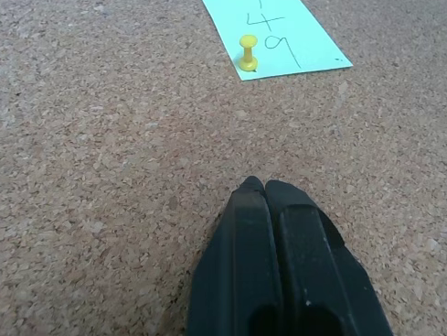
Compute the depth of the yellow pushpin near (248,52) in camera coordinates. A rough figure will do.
14 centimetres
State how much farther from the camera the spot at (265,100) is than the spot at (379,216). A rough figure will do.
3 centimetres
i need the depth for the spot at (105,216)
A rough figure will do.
10 centimetres
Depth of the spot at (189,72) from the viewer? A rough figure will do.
14 centimetres
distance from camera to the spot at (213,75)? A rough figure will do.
14 centimetres
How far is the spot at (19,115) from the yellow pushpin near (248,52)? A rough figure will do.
8 centimetres
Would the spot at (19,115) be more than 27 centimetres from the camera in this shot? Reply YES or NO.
NO
